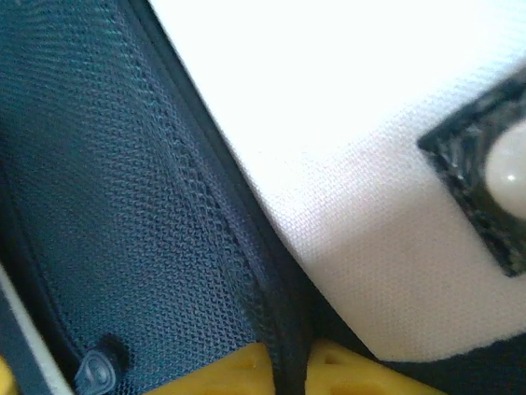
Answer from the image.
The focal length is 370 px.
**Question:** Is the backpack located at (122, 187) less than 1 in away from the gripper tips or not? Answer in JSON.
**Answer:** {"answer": false}

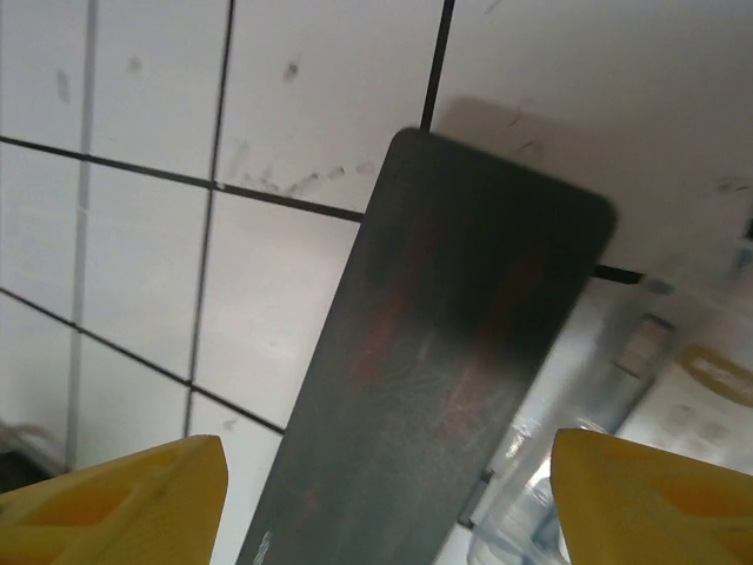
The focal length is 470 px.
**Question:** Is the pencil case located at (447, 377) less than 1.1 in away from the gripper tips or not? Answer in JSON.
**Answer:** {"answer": false}

